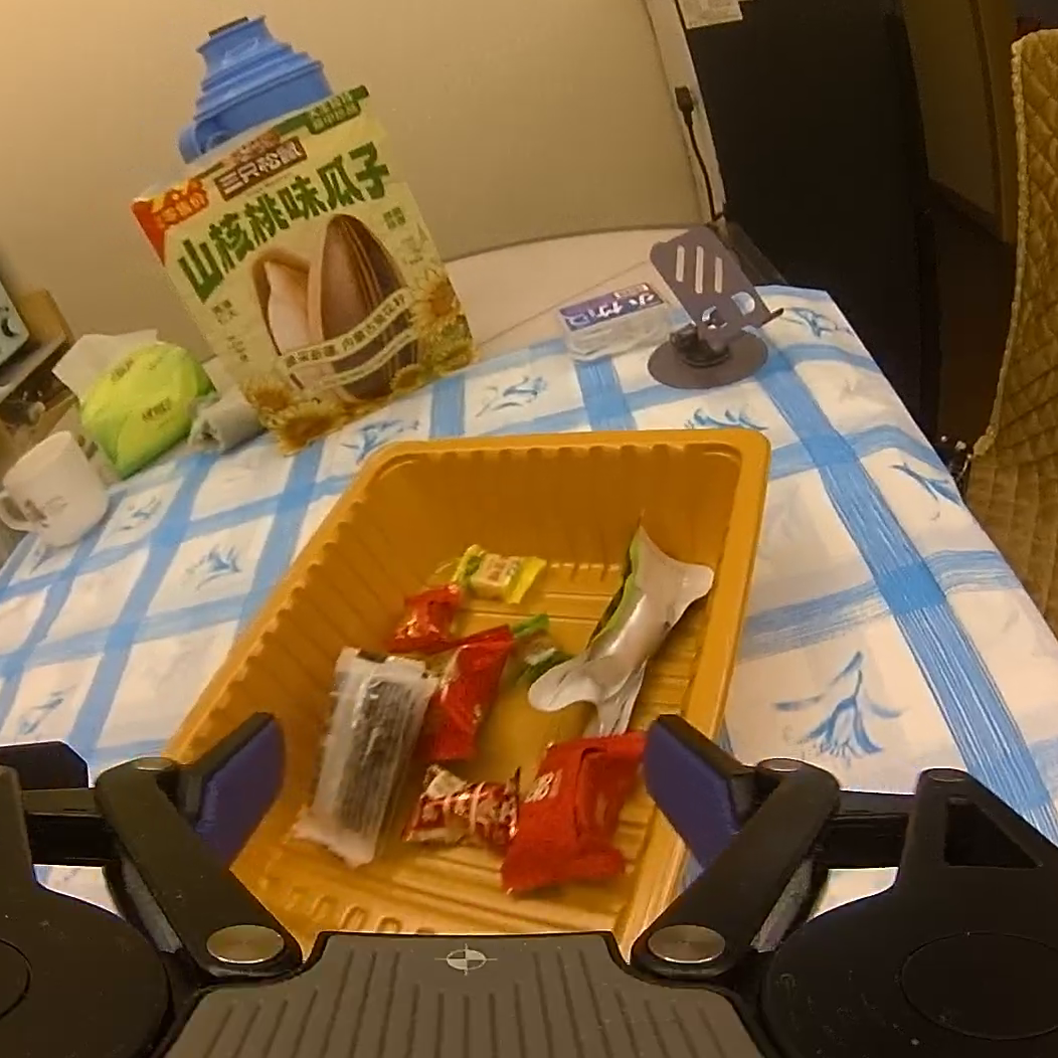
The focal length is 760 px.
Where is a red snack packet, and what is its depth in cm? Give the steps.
Position in the image: (569, 811)
Opposite edges: (522, 802), (618, 818)
Size in pixels = √((618 - 522)² + (818 - 802)²) = 97 px
True size ≈ 3.6 cm
Depth = focal length · true size / size in pixels = 760 · 3.6 / 97 = 28.2 cm
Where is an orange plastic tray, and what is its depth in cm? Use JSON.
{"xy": [569, 502], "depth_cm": 37.9}
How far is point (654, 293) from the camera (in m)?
0.55
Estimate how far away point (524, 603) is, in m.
0.39
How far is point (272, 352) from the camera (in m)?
0.56
